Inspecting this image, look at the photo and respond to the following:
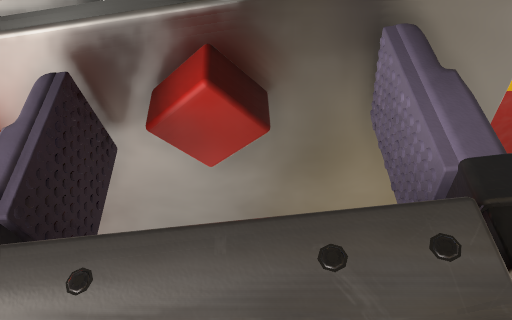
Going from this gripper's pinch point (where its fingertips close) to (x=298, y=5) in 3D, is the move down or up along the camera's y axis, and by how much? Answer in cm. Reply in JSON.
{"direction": "up", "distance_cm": 2.4}

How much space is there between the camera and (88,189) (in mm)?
121

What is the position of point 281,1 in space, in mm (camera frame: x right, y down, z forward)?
(7, -46, 112)

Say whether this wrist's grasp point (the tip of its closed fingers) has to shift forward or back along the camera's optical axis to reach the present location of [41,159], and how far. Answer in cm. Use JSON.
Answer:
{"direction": "back", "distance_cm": 3.0}

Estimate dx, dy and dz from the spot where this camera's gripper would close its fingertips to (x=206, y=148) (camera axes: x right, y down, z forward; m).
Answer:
(-0.009, 0.018, 0.003)

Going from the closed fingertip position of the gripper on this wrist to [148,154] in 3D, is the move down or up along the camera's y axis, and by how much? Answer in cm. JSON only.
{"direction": "down", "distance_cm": 1.9}

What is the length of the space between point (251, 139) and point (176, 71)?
33 mm

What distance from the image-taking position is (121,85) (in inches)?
5.29

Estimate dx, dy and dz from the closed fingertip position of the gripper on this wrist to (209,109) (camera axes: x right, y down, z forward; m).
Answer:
(-0.006, 0.006, -0.012)

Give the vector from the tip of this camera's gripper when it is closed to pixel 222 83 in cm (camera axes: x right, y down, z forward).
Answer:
(-0.2, -0.1, -1.4)

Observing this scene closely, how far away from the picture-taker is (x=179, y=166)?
6.76 inches

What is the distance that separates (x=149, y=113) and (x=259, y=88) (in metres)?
0.038

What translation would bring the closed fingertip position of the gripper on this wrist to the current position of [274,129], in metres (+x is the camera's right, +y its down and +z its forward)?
(0.016, 0.009, 0.026)

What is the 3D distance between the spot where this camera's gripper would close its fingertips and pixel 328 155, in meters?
0.060

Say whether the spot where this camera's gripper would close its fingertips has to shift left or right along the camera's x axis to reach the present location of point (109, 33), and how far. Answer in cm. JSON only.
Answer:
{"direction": "left", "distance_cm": 3.7}

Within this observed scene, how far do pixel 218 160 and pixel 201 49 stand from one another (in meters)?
0.039

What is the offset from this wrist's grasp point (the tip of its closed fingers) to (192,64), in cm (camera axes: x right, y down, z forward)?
(-1.2, -0.8, -0.9)

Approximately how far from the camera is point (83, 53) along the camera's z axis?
4.87 inches

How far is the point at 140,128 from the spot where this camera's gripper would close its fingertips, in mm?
44

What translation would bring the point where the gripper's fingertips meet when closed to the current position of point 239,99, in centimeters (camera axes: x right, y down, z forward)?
(0.3, 0.3, -1.0)
